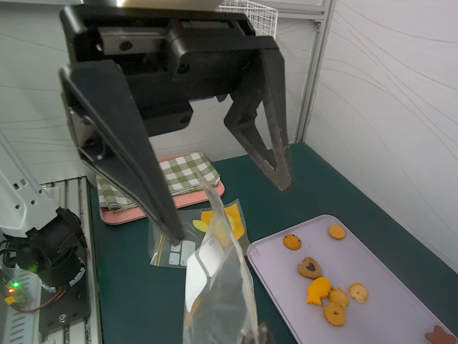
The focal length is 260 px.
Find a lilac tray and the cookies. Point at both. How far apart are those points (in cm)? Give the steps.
Lilac tray: pixel (373, 335), depth: about 47.8 cm
Cookies: pixel (323, 290), depth: about 52.0 cm
Offset in the image plane: about 10.4 cm
Depth offset = 52.0 - 47.8 = 4.2 cm
Straight-line distance = sqrt(offset in the image plane^2 + depth offset^2) = sqrt(10.4^2 + 4.2^2) = 11.2 cm
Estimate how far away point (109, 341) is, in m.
0.42
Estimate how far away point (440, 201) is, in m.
0.62
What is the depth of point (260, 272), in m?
0.55
